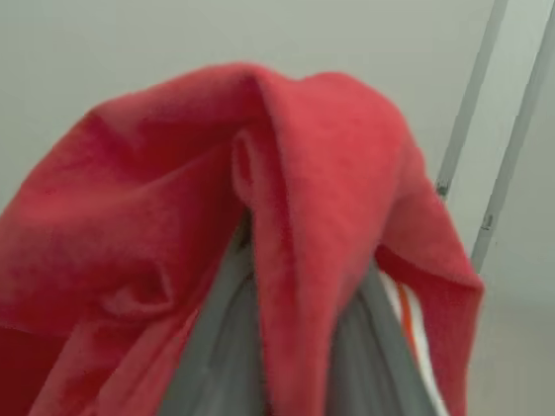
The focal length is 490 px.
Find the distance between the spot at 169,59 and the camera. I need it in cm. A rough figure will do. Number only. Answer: 63
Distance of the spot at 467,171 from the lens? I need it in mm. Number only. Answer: 1117
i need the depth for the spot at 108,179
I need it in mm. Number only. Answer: 103
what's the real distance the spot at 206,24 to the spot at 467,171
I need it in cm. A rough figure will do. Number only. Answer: 75
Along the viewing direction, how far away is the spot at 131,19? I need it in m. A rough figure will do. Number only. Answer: 0.57
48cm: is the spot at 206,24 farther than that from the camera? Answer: yes
